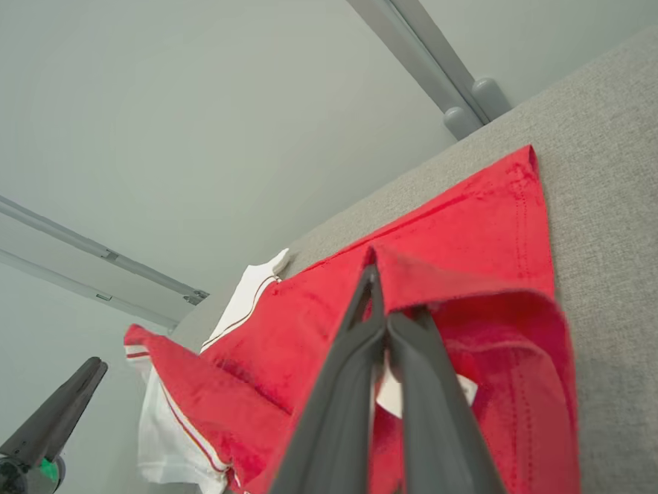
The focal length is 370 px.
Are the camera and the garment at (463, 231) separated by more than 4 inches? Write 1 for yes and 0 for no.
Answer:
1
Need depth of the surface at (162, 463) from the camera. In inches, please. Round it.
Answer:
Approx. 12 inches.
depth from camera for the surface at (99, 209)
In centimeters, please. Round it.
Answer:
Approx. 94 centimeters.
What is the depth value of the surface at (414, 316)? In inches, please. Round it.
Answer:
Approx. 3 inches.
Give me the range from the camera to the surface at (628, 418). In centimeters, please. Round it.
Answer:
Approx. 12 centimeters.
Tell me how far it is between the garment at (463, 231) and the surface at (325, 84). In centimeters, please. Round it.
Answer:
Approx. 45 centimeters.
